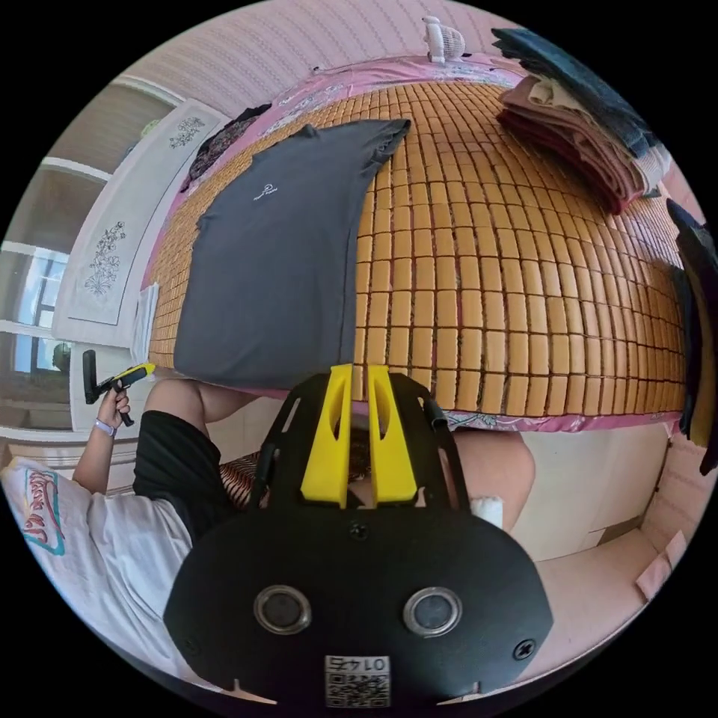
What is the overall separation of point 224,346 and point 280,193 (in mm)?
276

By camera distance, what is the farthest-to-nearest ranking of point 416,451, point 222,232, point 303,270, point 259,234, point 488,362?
point 222,232
point 259,234
point 303,270
point 488,362
point 416,451

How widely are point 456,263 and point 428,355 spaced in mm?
93

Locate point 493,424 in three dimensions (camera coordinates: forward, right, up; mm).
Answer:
(175, 131, -56)

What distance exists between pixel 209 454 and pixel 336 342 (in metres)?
0.329

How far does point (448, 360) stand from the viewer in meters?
0.168

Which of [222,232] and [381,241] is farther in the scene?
[222,232]

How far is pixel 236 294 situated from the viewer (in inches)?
10.82

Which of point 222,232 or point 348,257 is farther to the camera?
point 222,232

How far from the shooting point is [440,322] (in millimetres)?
172

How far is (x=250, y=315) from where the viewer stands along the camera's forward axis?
0.255m

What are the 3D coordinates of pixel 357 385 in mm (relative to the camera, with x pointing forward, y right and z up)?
(203, -1, -18)

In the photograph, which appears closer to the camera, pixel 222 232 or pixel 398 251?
pixel 398 251

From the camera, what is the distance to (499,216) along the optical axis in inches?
5.95

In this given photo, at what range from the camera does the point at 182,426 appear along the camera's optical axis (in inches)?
12.01

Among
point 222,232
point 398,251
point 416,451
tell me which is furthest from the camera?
point 222,232

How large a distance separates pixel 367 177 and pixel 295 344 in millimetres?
231

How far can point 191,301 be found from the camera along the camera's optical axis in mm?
342

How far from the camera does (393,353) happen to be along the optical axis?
7.32 inches

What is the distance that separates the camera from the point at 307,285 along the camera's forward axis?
222 millimetres

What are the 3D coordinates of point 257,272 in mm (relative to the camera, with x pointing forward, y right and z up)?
(261, -143, 133)

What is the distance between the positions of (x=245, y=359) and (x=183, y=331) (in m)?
0.245

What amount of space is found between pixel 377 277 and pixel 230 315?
0.735 feet
